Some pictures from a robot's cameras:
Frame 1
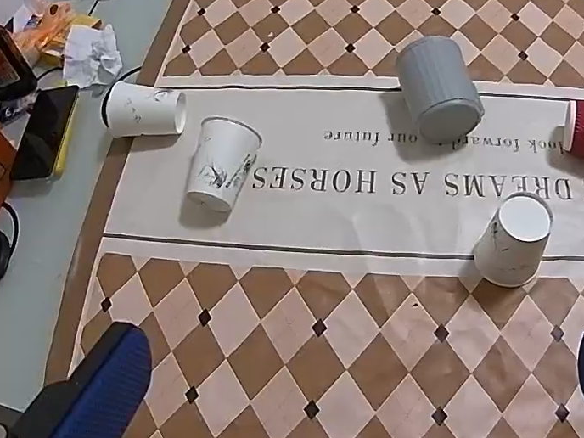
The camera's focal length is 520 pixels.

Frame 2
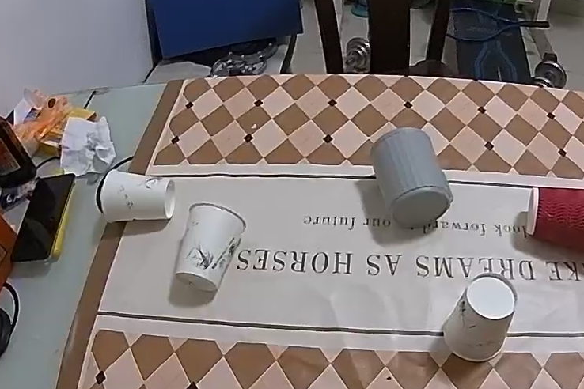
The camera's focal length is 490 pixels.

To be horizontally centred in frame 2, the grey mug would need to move left.
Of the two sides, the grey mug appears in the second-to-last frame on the right.
